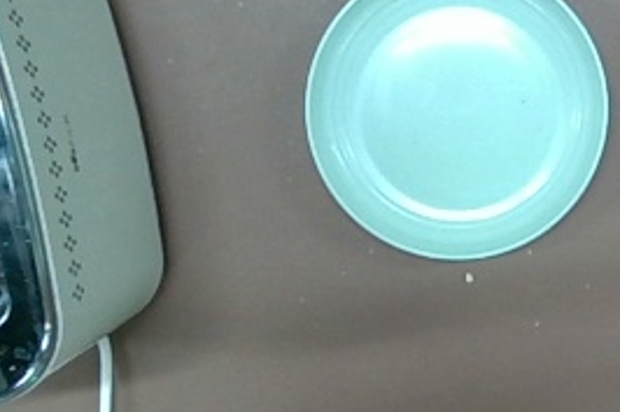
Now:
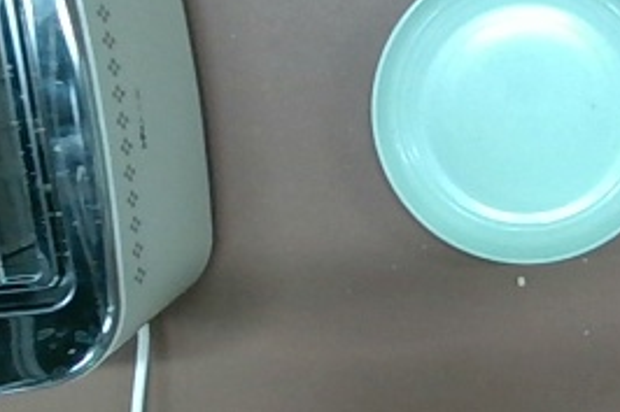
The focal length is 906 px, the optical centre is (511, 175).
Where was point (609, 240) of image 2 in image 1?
[551, 231]
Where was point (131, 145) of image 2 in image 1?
[61, 168]
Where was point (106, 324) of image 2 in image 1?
[44, 341]
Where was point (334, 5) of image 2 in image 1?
[264, 24]
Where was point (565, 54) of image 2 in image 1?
[491, 53]
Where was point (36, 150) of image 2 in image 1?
out of view
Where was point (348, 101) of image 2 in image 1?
[285, 115]
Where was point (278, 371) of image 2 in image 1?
[240, 383]
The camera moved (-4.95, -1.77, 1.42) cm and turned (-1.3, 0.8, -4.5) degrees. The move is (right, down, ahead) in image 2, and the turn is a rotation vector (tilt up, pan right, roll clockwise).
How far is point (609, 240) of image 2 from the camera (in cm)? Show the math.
Match in image 1: (551, 231)
Lens distortion: small
With the camera's turn undone = (551, 231) rotated by (1.3, -0.8, 4.5) degrees = (535, 213)
Shift in x = 535 − 609 = -74 px
Pixels from centre = 535 − 511 = 24 px
Depth = (focal length × move right − pixels from centre × move ahead) / shift = (906 × (-4.95) − 24 × 1.42) / (-74) = (-4484.7 − 34.08) / (-74) = -4518.78 / (-74) = 61.1 cm
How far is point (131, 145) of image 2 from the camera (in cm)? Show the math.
Match in image 1: (61, 168)
Lens distortion: small
With the camera's turn undone = (61, 168) rotated by (1.3, -0.8, 4.5) degrees = (47, 111)
Shift in x = 47 − 131 = -84 px
Pixels from centre = 47 − 511 = -464 px
Depth = (focal length × move right − pixels from centre × move ahead) / shift = (906 × (-4.95) − (-464) × 1.42) / (-84) = (-4484.7 − (-658.88)) / (-84) = -3825.82 / (-84) = 45.5 cm
